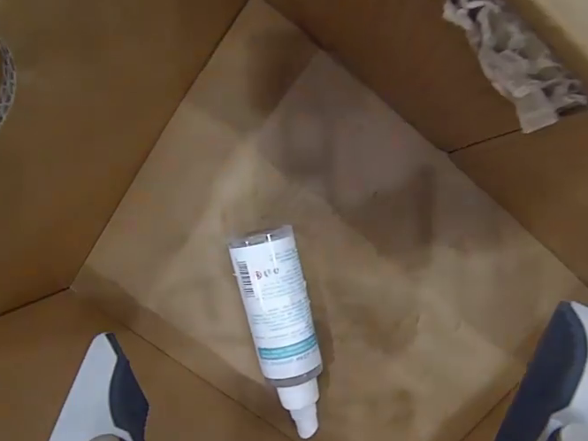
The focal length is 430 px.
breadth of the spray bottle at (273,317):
3.9 cm
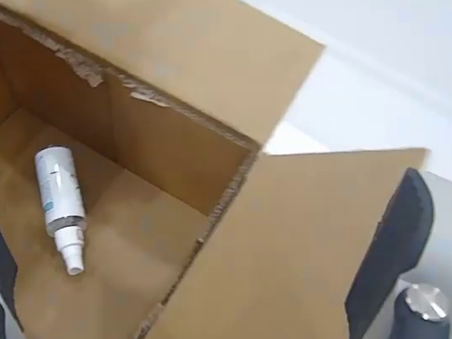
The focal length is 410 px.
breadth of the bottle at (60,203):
3.9 cm
